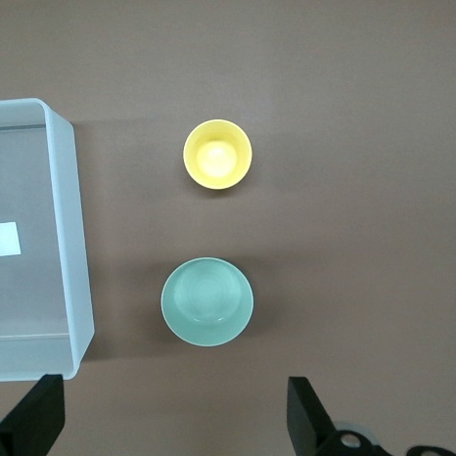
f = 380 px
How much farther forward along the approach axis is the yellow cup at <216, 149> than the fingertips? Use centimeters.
34.6 cm

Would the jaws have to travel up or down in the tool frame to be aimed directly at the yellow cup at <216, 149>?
up

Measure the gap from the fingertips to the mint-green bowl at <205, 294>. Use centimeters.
37.5 cm

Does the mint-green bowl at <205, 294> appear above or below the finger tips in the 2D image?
above

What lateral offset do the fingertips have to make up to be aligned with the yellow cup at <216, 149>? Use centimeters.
2.9 cm to the right

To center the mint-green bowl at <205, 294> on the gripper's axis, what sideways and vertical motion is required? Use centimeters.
1.6 cm to the right; 4.8 cm down

